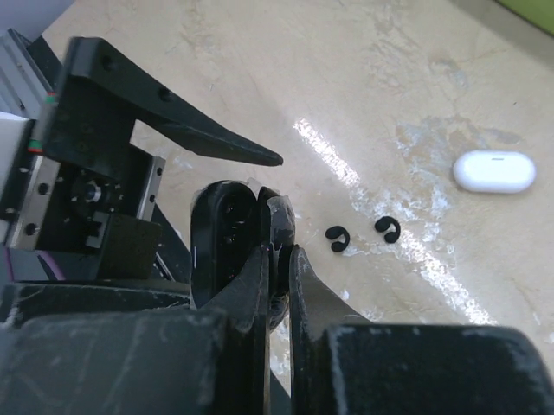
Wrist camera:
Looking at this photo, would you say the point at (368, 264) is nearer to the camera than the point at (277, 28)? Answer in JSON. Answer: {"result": true}
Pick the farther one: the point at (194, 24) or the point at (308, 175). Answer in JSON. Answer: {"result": "point at (194, 24)"}
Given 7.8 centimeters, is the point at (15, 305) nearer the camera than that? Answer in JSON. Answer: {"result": false}
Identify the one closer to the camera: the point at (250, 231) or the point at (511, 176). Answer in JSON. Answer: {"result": "point at (250, 231)"}
